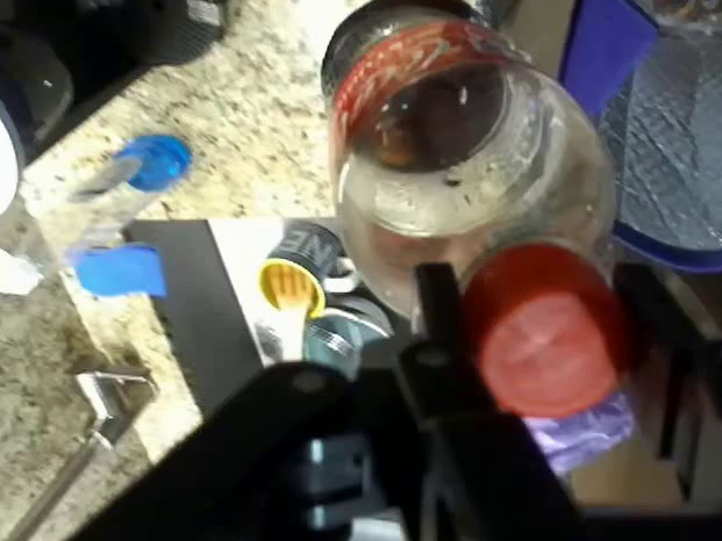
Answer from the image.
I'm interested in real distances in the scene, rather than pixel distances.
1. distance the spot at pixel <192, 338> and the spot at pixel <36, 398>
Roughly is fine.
8 inches
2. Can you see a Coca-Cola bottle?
yes
